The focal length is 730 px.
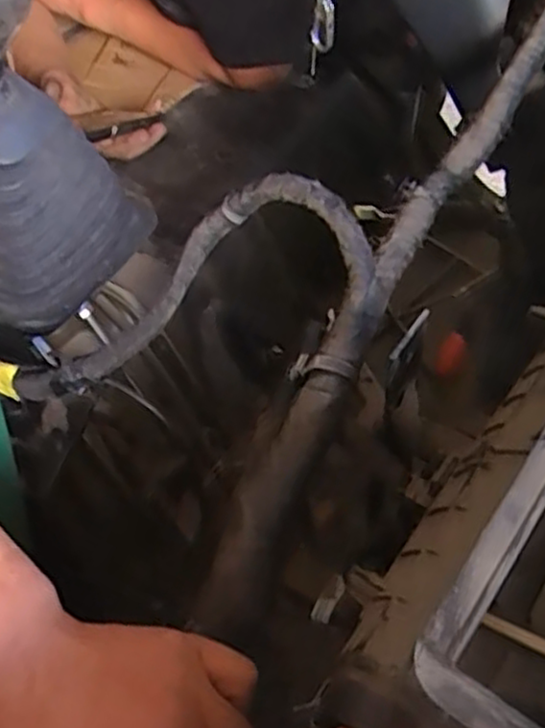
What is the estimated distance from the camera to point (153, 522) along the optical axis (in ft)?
2.069

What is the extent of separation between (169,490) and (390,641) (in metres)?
0.381

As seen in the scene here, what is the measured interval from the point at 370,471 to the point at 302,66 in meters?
0.742

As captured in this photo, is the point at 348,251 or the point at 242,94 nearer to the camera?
the point at 348,251

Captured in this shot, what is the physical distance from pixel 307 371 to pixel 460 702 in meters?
0.198

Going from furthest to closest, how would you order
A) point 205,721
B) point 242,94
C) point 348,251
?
point 242,94 > point 348,251 > point 205,721

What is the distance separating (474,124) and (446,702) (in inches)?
14.96

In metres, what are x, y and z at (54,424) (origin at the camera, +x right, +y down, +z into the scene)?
(-0.154, 0.044, 0.524)

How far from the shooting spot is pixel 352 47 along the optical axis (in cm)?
94.9

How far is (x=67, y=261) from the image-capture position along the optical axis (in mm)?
528

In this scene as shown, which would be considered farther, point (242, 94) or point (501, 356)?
point (242, 94)

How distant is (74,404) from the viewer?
0.530 m

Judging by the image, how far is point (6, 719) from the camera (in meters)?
0.289

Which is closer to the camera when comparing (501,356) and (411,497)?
(411,497)

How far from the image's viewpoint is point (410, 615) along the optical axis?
0.939 feet

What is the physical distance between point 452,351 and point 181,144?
42.0 cm

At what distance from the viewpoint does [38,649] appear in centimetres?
30.8

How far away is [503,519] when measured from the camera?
0.252 m

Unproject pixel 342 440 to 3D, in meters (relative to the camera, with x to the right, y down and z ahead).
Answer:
(0.039, 0.042, 0.400)

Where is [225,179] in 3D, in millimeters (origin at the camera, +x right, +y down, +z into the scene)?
(-53, -212, 859)

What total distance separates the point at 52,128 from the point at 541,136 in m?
0.399

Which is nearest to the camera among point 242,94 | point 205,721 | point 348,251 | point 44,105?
point 205,721

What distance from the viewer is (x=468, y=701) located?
0.711ft
